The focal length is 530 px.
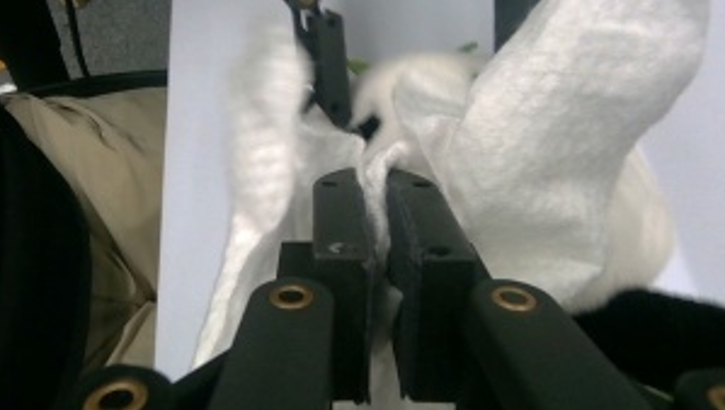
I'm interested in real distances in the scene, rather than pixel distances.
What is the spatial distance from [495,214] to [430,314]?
0.125ft

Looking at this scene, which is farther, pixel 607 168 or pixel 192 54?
pixel 192 54

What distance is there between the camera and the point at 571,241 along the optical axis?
0.113 meters

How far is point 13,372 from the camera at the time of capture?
28.1cm

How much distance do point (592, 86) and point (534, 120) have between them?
0.011 m

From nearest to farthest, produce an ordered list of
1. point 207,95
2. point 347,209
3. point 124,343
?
point 347,209 < point 207,95 < point 124,343

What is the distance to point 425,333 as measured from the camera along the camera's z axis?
0.263 feet

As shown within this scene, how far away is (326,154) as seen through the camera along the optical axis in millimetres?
129

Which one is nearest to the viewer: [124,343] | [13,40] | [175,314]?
[175,314]

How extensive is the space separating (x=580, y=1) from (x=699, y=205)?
0.203 meters

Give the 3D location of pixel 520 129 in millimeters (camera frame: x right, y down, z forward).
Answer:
(29, -14, 101)

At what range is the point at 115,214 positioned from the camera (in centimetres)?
36.1

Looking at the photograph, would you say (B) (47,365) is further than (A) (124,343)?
No

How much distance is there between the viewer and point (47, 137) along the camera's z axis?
36.0 centimetres

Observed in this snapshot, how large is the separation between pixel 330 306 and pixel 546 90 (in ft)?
0.188

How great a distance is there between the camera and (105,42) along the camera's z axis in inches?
43.67

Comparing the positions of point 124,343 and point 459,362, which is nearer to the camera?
point 459,362

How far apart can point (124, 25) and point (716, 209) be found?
3.906 ft

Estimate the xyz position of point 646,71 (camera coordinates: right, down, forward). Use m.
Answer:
(0.049, -0.023, 0.095)

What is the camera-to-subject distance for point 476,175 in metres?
0.106

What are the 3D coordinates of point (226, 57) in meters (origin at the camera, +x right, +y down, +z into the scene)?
(-0.076, -0.082, 0.283)

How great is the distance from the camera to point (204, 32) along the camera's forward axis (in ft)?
0.953

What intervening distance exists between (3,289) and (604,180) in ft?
1.027
